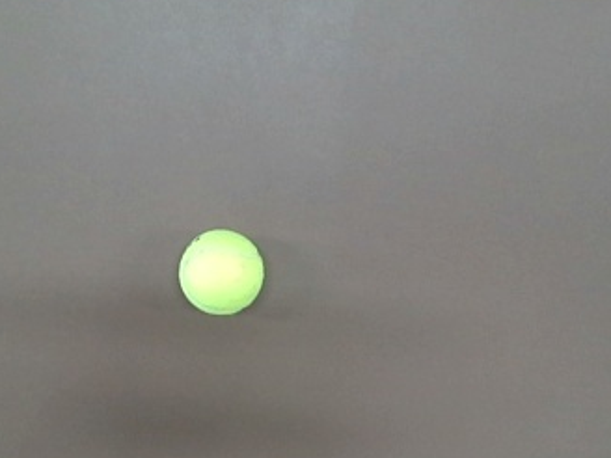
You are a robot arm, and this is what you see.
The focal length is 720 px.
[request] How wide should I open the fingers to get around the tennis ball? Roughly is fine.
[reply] 0.06 m, roughly.
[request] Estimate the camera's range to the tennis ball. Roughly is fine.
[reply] It's about 0.54 m away.
